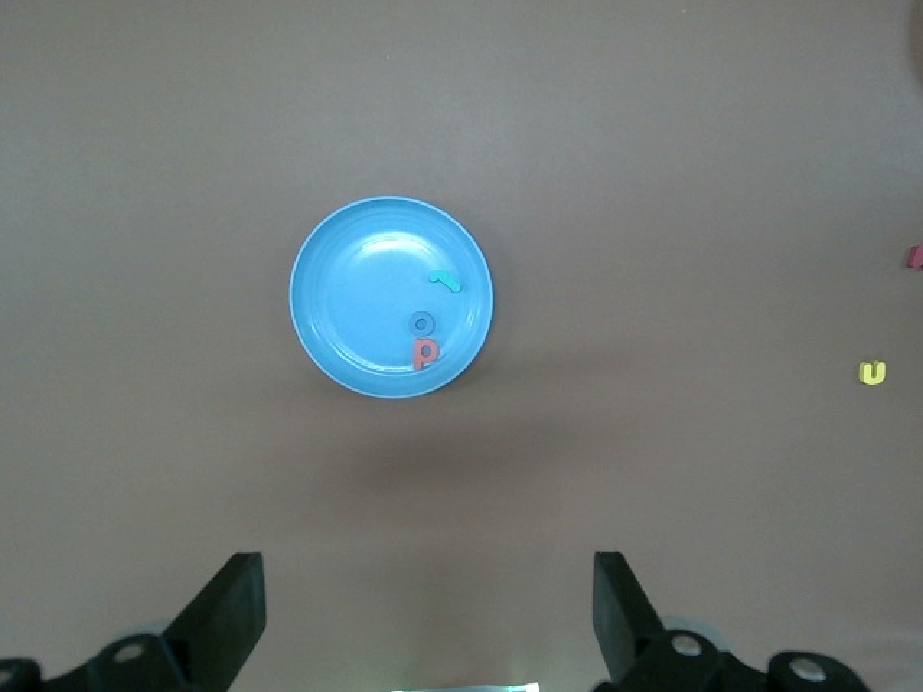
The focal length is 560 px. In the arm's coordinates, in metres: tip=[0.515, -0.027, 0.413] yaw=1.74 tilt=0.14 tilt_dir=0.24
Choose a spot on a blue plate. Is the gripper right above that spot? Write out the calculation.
Blue plate: pixel (392, 289)
Going straight down, the gripper lands at: (451, 319)
Offset right in the picture ≈ -0.059 m
Offset up in the picture ≈ 0.031 m
Picture right, in the arm's axes = (cos(yaw), sin(yaw)) = (cos(1.74), sin(1.74)) = (-0.168, 0.986)
Picture up, in the arm's axes = (-sin(yaw), cos(yaw)) = (-0.986, -0.168)
Move = offset right · picture right + offset up · picture up = -0.059 · (-0.168, 0.986) + 0.031 · (-0.986, -0.168) = (-0.021, -0.063) m
Goal = tip + move = (0.515, -0.027) + (-0.021, -0.063) = (0.494, -0.090) m
Length of the move = √((-0.021)² + (-0.063)²) = 0.066 m
Lined up (within 0.02 m)? 0.066 ≥ 0.02, so no
